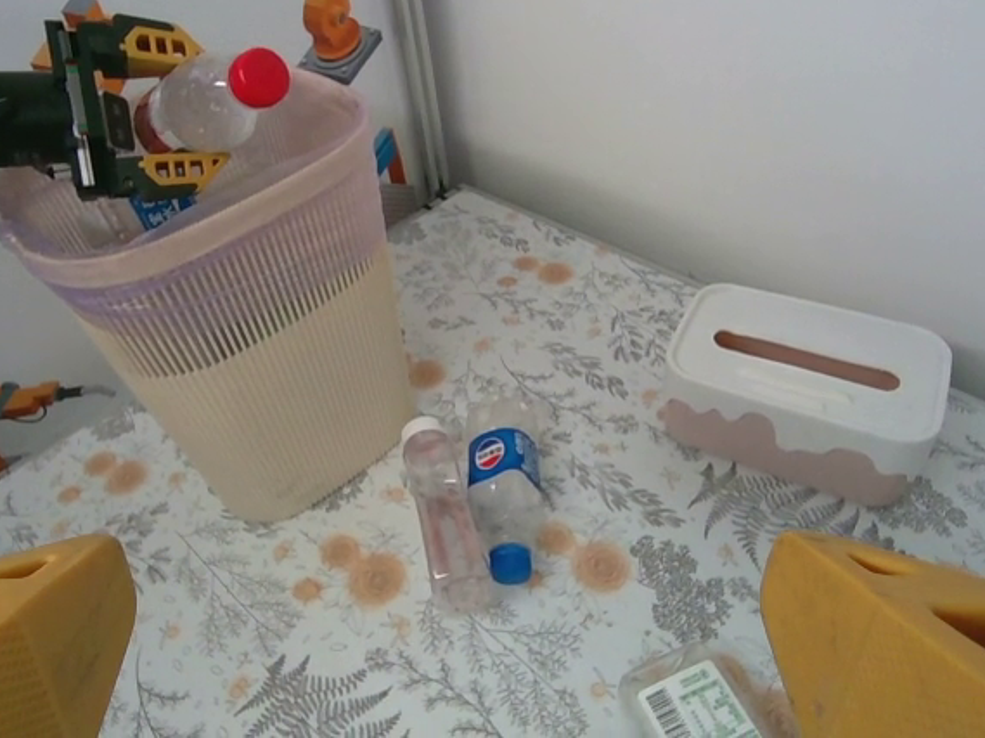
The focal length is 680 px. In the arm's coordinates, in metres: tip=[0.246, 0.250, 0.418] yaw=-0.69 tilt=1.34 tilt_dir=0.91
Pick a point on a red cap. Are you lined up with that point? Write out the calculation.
Red cap: pixel (258, 77)
Where the gripper would land if it went straight down: below the image
Error right in the image ≈ -0.107 m
Error up in the image ≈ 0.326 m
Image right, in the arm's axes = (cos(yaw), sin(yaw)) = (cos(-0.69), sin(-0.69)) = (0.771, -0.637)
Image up, in the arm's axes = (-sin(yaw), cos(yaw)) = (0.637, 0.771)
Move = error right · image right + error up · image up = -0.107 · (0.771, -0.637) + 0.326 · (0.637, 0.771) = (0.125, 0.320) m
Target = tip + move = (0.246, 0.250) + (0.125, 0.320) = (0.371, 0.570) m
Distance to move = √(0.125² + 0.320²) = 0.344 m
Lined up (within 0.02 m)? 0.344 ≥ 0.02, so no
